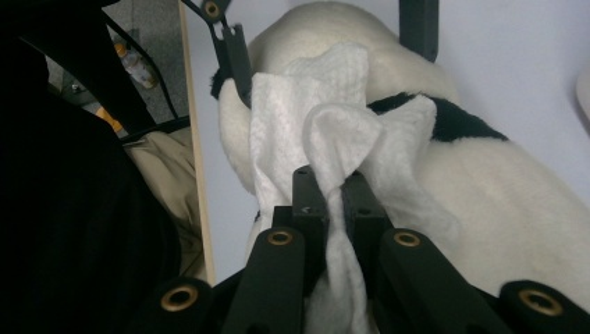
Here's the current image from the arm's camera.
**Question:** Would the crumpled white wipe at [306, 118] be farther from the viewpoint than the spot at [171, 45]?
**Answer:** No

**Question:** Which is closer to where the photo was taken from, the plush at [501, 202] or the spot at [181, 16]? Tell me briefly.
**Answer:** The plush at [501, 202], by the look of it.

**Question:** Work out how far the spot at [306, 216] is from the camera's viewpoint. Answer in a sentence.
**Answer:** I'd estimate 0.076 meters.

**Question:** How far is the crumpled white wipe at [306, 118] away from the plush at [501, 202]? Tell me briefly.
**Answer:** Around 0.068 meters, point to point.

**Question:** does the spot at [381, 56] sit further than 0.3 meters away from the lens
**Answer:** No

**Question:** If you stretched a string from the spot at [171, 45] straight to the spot at [309, 180], how long would it be? Tell me briefly.
**Answer:** 1.369 meters or so.

**Question:** Does the gap between the lens and the spot at [309, 180] exceed 0.12 meters?
**Answer:** No

**Question:** What's the camera's distance to the spot at [411, 112]? Answer in a sentence.
**Answer:** It's about 0.098 meters away.

